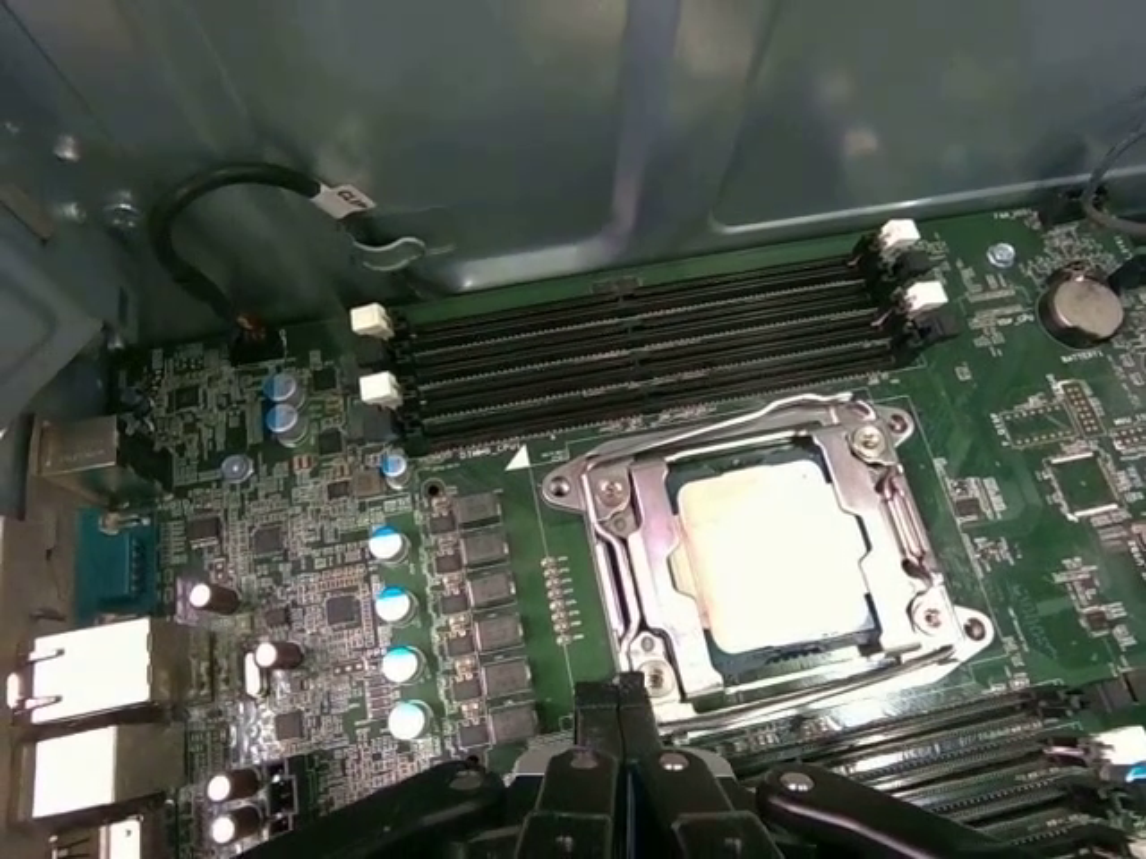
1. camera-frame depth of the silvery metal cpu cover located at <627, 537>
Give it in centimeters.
Approximately 17.7 cm.
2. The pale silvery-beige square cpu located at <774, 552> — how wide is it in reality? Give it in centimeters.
roughly 4.7 cm
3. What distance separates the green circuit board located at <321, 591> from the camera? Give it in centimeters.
The green circuit board located at <321, 591> sits about 17.5 cm away.
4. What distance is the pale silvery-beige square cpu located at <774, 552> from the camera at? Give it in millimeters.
It's roughly 173 mm from the lens.
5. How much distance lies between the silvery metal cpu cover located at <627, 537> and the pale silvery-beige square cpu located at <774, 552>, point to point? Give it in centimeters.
It's about 3.6 cm.
